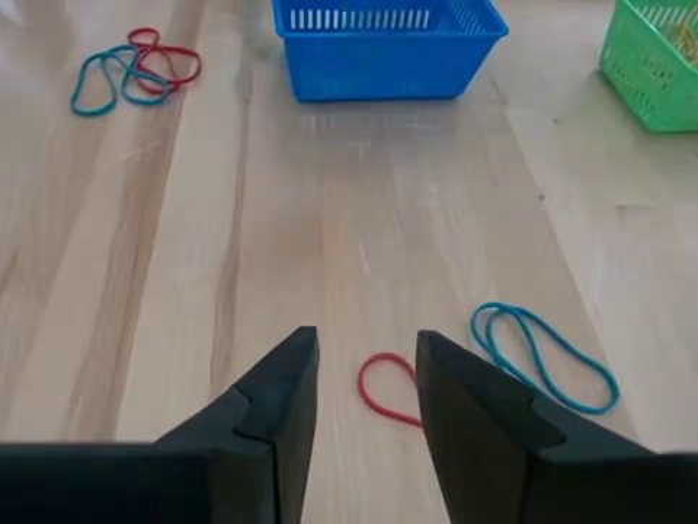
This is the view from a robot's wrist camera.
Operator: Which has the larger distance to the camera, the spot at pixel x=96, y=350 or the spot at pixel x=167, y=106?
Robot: The spot at pixel x=167, y=106.
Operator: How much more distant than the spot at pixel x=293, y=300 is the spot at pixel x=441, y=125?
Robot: 9.7 cm.
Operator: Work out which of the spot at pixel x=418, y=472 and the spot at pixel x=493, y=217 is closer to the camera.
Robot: The spot at pixel x=418, y=472.
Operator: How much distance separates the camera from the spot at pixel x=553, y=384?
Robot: 23.1 cm.
